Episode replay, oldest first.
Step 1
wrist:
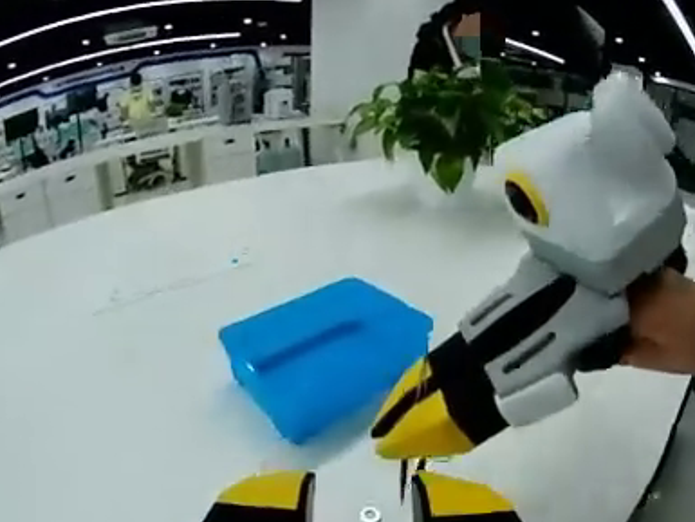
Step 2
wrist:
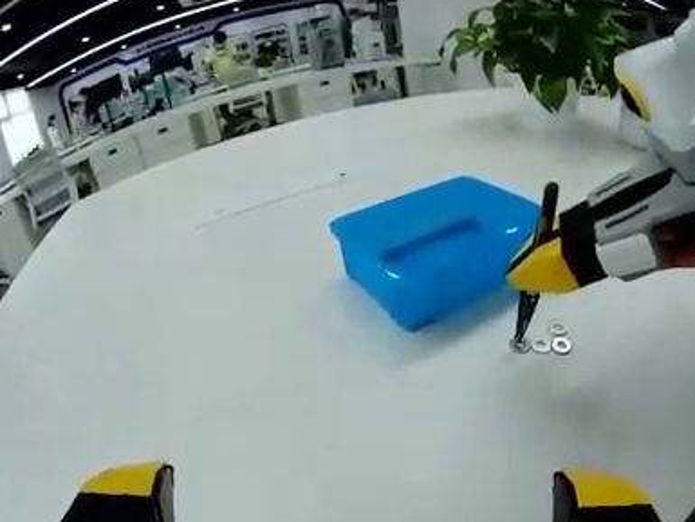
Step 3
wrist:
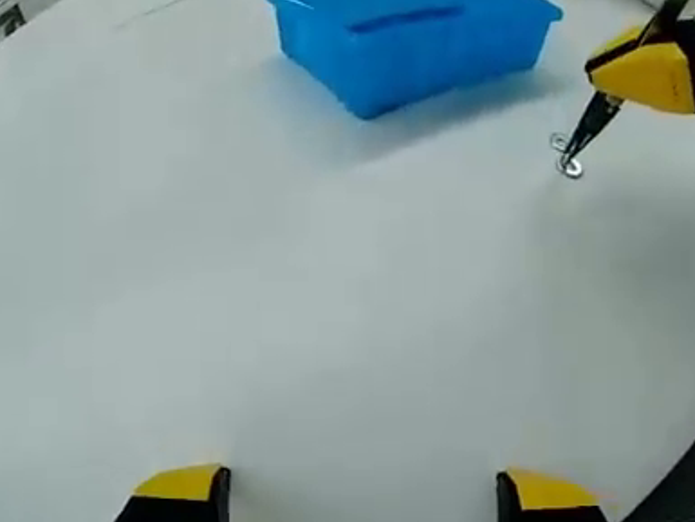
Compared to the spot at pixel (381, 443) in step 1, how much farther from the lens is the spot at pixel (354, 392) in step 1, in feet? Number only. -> 0.4
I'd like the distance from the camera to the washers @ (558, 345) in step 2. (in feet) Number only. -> 0.8
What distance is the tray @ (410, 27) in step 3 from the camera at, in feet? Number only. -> 0.5
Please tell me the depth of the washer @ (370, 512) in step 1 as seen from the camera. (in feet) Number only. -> 0.7
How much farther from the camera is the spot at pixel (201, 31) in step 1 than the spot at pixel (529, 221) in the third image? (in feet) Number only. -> 14.3
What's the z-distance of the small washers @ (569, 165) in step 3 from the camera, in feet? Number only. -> 0.6
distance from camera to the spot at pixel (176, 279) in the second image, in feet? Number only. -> 1.4
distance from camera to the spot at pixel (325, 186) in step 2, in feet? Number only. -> 1.9
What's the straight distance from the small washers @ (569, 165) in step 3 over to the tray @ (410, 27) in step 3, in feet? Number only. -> 0.4
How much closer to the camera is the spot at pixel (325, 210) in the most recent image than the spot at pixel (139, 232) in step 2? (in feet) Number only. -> 1.3
